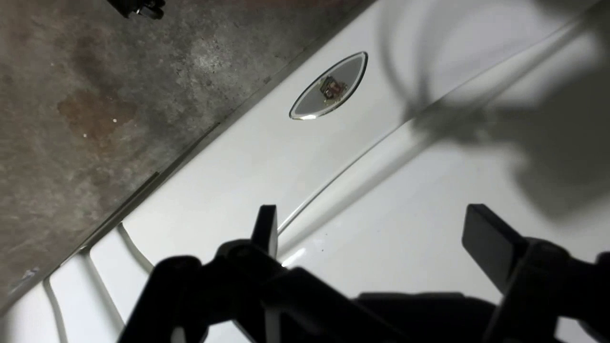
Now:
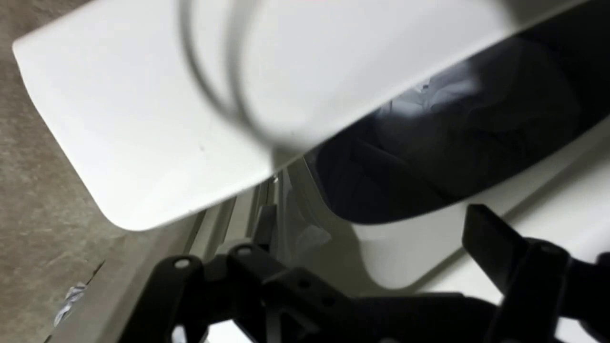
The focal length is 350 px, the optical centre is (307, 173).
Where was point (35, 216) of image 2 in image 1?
[6, 203]
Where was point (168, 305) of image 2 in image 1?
on the gripper
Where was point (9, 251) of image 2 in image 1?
out of view
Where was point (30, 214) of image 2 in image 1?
[1, 202]
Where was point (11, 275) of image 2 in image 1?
out of view
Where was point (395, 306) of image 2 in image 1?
on the gripper
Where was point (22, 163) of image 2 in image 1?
[0, 154]
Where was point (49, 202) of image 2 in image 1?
[20, 192]
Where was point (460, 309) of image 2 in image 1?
on the gripper
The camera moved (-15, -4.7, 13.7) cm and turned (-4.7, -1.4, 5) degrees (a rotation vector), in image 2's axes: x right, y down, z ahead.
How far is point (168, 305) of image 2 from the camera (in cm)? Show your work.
Same point in image 1: it moves with the camera, so can't triangulate
Depth ≈ 9.0 cm
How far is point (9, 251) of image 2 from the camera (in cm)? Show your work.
Same point in image 1: out of view, so can't triangulate
Depth ≈ 125.4 cm
